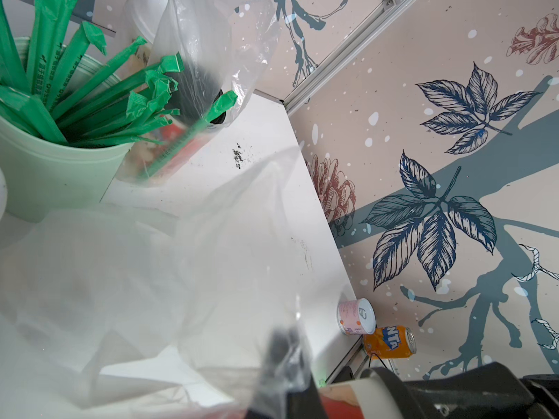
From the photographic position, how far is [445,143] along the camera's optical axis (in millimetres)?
544

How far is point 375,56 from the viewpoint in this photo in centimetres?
65.1

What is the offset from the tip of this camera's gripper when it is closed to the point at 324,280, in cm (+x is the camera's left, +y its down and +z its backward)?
(-11.3, 12.3, -51.3)

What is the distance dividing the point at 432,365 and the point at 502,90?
624mm

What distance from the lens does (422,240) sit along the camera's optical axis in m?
0.595

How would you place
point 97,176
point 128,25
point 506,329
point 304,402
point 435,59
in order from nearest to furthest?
point 304,402, point 97,176, point 128,25, point 506,329, point 435,59

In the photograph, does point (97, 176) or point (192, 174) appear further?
point (192, 174)

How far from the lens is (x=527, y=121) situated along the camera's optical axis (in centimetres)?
44.8

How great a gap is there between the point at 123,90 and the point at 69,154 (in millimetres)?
78

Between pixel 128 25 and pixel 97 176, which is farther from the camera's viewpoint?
pixel 128 25

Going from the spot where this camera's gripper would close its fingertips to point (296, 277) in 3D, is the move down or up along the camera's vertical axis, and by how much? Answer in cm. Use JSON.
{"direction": "down", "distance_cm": 9.6}

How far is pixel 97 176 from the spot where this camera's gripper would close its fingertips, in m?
0.240

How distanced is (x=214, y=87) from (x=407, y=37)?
2.025ft

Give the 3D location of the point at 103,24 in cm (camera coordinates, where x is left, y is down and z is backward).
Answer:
(33.8, -33.2, -44.8)

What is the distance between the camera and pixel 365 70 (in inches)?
26.42

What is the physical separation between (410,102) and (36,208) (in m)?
0.726

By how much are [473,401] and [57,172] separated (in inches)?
12.84

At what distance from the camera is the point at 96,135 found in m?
0.223

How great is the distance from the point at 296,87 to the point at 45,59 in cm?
70.8

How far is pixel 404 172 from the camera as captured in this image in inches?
24.01

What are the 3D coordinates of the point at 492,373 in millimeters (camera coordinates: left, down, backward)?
(-122, 88, -135)

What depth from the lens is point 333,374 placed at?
0.514 metres

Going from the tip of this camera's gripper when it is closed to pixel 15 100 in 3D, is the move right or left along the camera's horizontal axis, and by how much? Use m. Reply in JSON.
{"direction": "left", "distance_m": 0.153}

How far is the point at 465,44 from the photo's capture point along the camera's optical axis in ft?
1.676

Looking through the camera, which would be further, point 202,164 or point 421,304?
point 421,304

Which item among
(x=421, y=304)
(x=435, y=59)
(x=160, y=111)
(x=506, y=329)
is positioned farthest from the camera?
(x=421, y=304)

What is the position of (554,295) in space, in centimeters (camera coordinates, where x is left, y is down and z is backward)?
(-53.1, 15.6, -45.0)
